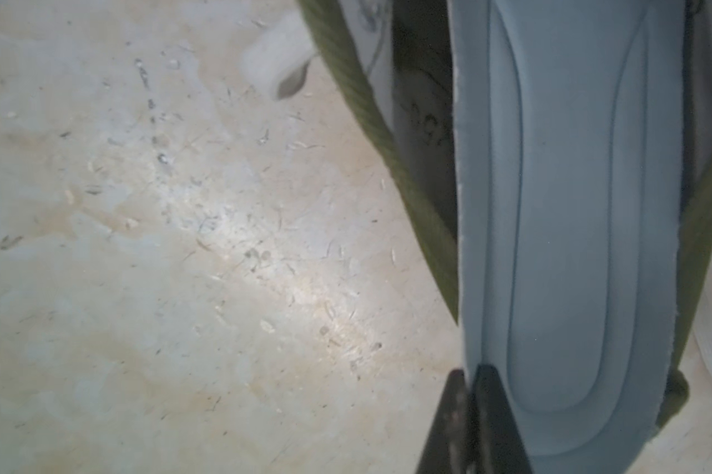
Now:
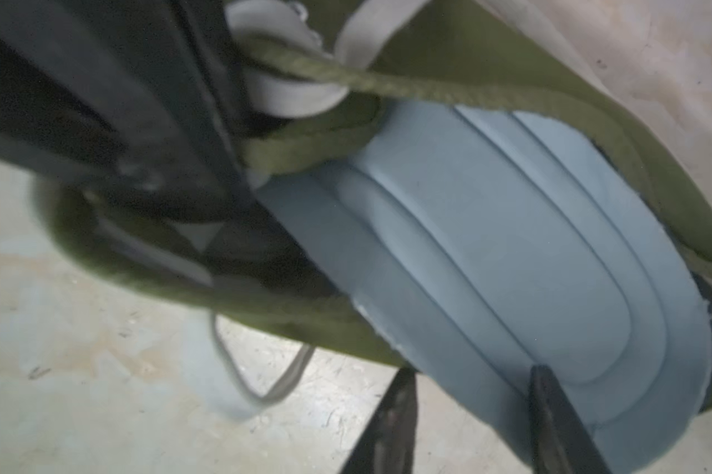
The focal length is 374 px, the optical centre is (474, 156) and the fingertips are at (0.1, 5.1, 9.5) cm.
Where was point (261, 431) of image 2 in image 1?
[258, 268]
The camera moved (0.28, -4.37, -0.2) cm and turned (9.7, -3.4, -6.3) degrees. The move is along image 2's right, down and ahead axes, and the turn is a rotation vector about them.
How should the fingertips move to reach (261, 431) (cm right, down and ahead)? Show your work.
Same point in image 1: (258, 268)
Lens distortion: small, but non-square pixels can throw off triangulation
Depth by eye ≈ 14.5 cm
Right of the camera ≈ -8.3 cm
Down from the camera ≈ 9.9 cm
Offset = (right, down, depth) − fingertips = (-8.3, 9.9, 14.5) − (0.1, 5.1, 9.5) = (-8.4, 4.8, 5.0) cm
Between the fingers? no
